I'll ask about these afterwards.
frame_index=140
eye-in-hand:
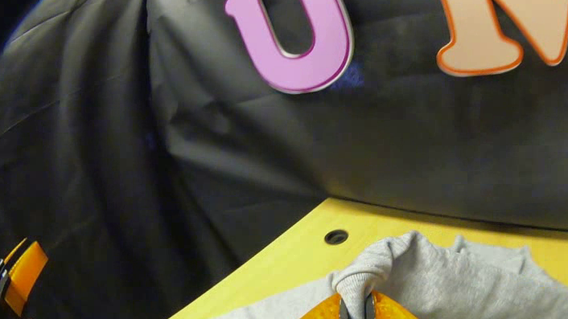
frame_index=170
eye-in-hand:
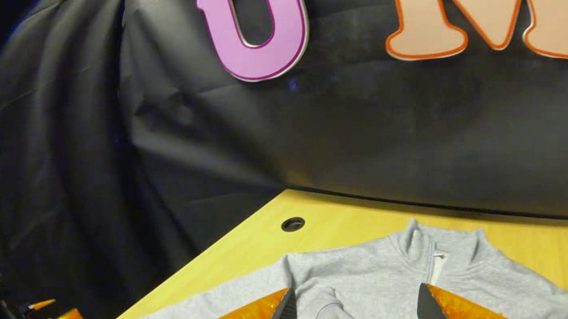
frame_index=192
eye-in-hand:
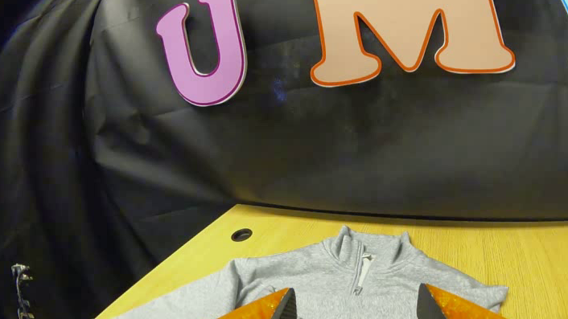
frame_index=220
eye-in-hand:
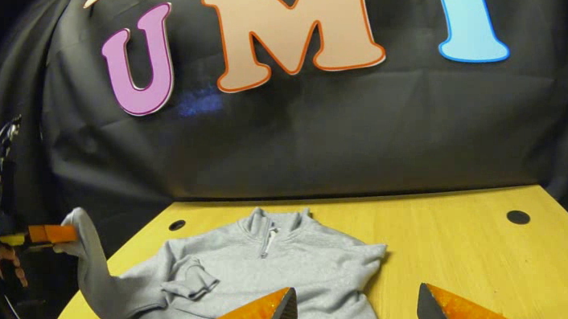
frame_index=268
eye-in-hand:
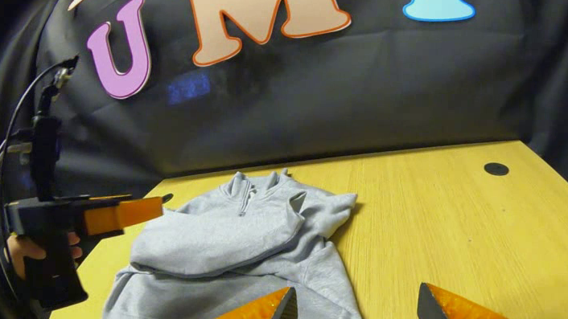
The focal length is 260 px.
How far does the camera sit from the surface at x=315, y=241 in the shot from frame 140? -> That's 558 millimetres.
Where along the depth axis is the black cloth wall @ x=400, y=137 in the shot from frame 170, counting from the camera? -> Maybe 427 millimetres.
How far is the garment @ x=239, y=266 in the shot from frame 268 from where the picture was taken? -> 361 millimetres.
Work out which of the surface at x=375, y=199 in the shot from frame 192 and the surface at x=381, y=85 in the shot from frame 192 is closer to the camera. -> The closer one is the surface at x=381, y=85 in the shot from frame 192.
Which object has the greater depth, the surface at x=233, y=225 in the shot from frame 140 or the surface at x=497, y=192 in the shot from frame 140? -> The surface at x=233, y=225 in the shot from frame 140 sits farther back.
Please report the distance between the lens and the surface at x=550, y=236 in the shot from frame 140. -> Its depth is about 262 millimetres.
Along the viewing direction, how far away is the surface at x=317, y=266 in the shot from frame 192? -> That's 446 millimetres.
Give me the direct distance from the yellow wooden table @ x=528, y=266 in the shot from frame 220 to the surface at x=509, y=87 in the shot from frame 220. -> Close to 442 millimetres.
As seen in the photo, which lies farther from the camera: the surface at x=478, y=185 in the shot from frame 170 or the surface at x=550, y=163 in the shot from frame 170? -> The more distant is the surface at x=478, y=185 in the shot from frame 170.
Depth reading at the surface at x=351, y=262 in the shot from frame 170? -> 388 millimetres, roughly.
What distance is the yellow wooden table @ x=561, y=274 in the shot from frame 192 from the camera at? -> Depth: 202 millimetres.
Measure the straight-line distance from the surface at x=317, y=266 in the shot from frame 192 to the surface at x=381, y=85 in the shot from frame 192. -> About 398 millimetres, straight-line.
